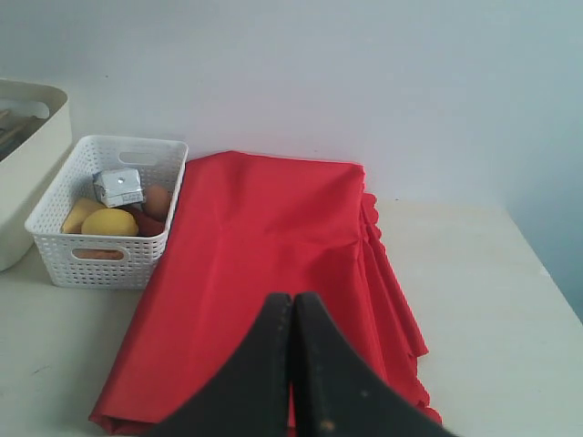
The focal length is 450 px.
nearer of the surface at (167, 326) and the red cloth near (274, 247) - the surface at (167, 326)
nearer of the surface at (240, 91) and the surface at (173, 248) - the surface at (173, 248)
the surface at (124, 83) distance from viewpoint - 24.7 inches
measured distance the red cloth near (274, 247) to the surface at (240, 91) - 8.8 inches
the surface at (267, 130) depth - 26.4 inches
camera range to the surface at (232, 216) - 24.7 inches
